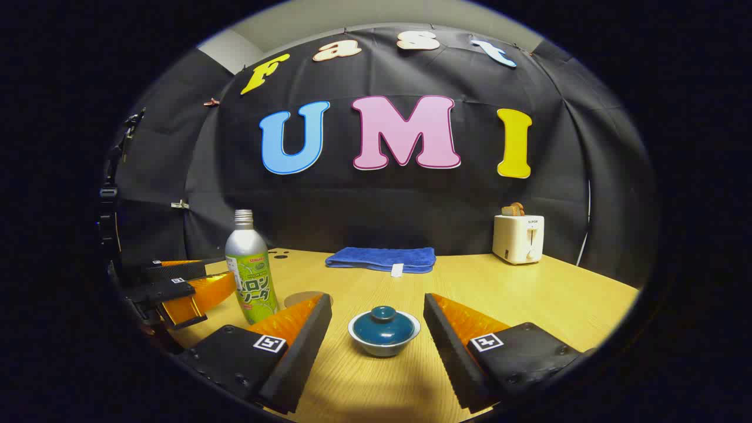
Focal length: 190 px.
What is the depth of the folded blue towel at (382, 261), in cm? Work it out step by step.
Physical span ≈ 35.9 cm
Edge pixels: (325, 261), (435, 262)
Span in the image = √((435 − 325)² + (262 − 261)²) = 110 px
Distance from the camera = focal length × physical span / span in the image = 190 × 35.9 / 110 = 62.0 cm
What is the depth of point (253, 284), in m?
0.176
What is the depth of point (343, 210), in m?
0.704
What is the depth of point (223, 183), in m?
0.672
